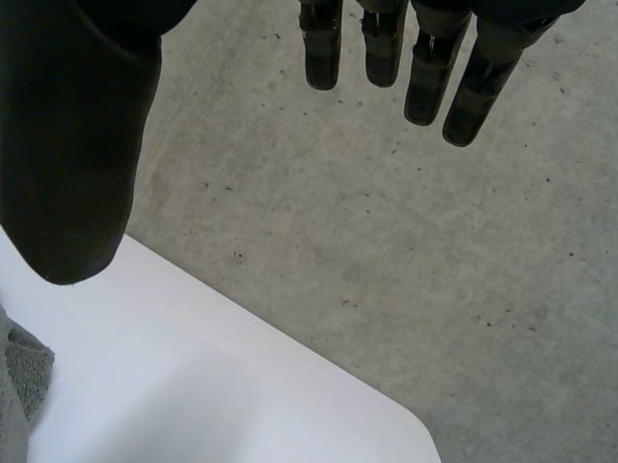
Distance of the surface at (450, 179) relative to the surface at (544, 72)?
22.3 centimetres
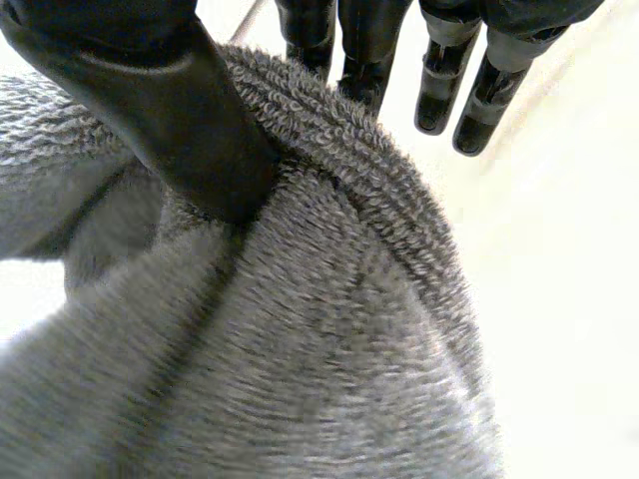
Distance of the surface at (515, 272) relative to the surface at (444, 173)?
17.9 centimetres
